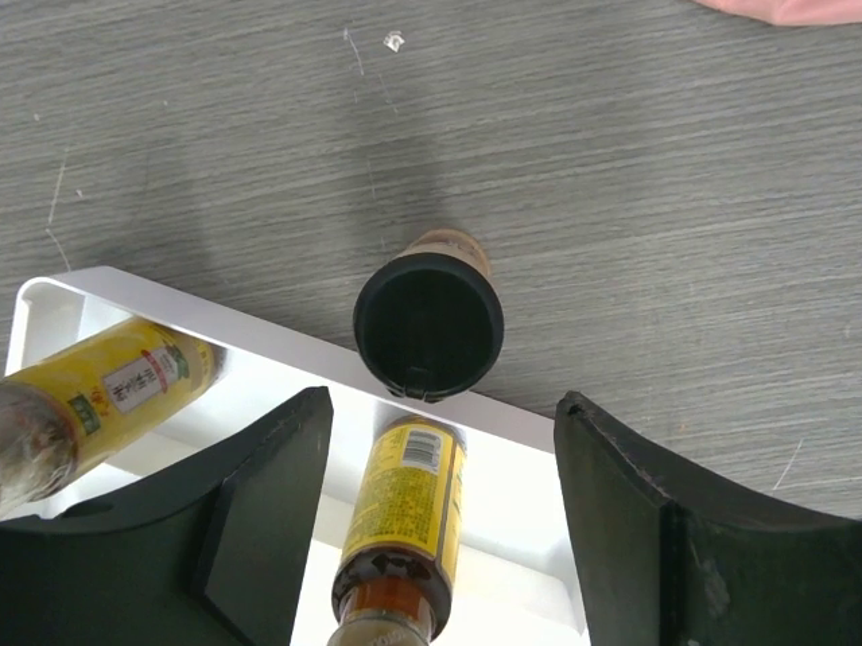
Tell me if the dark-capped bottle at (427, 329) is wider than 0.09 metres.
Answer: no
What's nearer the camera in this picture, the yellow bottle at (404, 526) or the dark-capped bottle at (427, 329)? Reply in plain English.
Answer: The dark-capped bottle.
